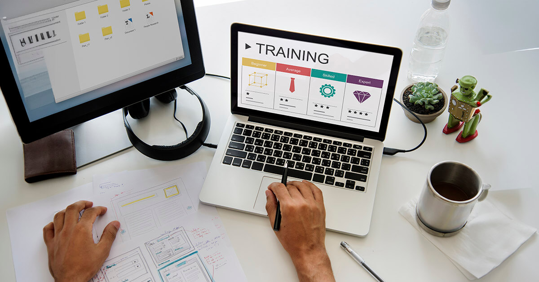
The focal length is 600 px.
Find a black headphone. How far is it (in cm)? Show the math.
Position in the image: (173, 149)
Edge pixels: (123, 123), (207, 134)
Size in the image = √((207 − 123)² + (134 − 123)²) = 85 px
Actual size ≈ 16.1 cm
Distance = focal length × actual size / size in the image = 600 × 16.1 / 85 = 113.6 cm
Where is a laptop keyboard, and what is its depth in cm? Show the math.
Position in the image: (299, 156)
Edge pixels: (228, 142), (368, 169)
Size in the image = √((368 − 228)² + (169 − 142)²) = 143 px
Actual size ≈ 26.3 cm
Distance = focal length × actual size / size in the image = 600 × 26.3 / 143 = 110.3 cm
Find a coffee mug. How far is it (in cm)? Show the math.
Position in the image: (449, 198)
Edge pixels: (428, 231), (468, 166)
Size in the image = √((468 − 428)² + (231 − 166)²) = 76 px
Actual size ≈ 12.7 cm
Distance = focal length × actual size / size in the image = 600 × 12.7 / 76 = 100.3 cm
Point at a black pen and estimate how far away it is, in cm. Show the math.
Position in the image: (278, 204)
Edge pixels: (275, 230), (286, 161)
Size in the image = √((286 − 275)² + (230 − 161)²) = 70 px
Actual size ≈ 11.7 cm
Distance = focal length × actual size / size in the image = 600 × 11.7 / 70 = 100.3 cm
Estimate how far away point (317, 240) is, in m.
1.009
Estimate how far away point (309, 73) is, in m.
1.099
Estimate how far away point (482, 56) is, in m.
1.296
